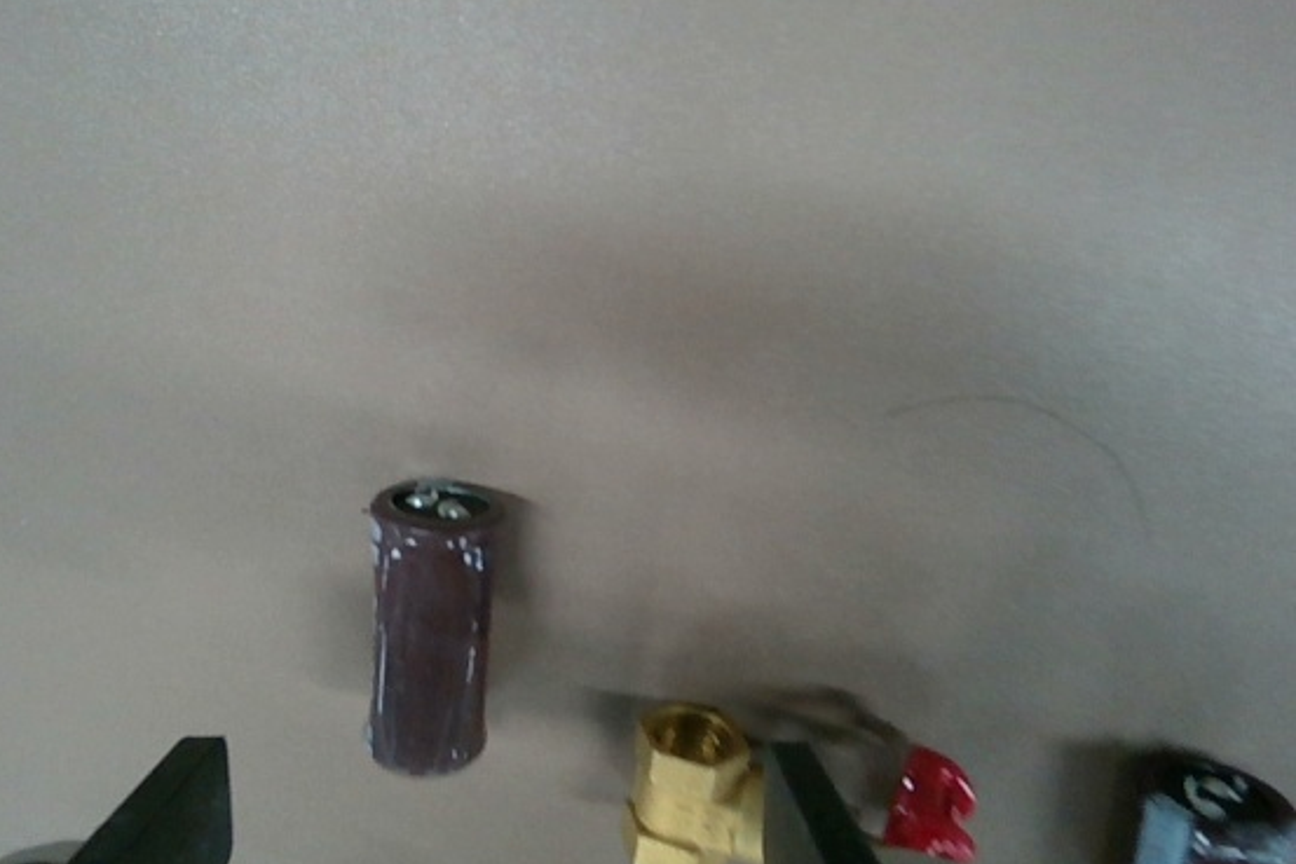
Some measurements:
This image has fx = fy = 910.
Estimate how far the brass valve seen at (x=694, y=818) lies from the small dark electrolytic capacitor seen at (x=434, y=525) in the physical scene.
91 millimeters
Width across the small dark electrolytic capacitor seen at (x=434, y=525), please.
24 millimeters
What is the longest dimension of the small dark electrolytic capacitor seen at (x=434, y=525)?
66 millimeters
